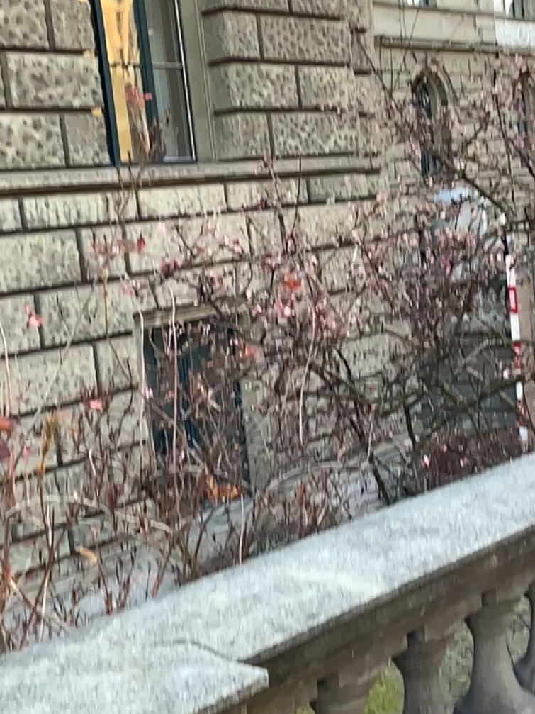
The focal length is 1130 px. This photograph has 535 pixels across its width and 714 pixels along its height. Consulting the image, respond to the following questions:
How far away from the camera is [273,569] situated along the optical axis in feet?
6.79

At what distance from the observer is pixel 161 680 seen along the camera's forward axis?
1.63 metres

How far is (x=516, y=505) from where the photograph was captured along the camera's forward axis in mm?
2397

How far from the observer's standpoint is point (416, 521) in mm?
2310

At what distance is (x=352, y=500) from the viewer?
9.25 feet

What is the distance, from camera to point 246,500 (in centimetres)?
252

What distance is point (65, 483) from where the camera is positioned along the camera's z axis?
2.03 meters

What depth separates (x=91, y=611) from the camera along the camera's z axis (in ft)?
6.39
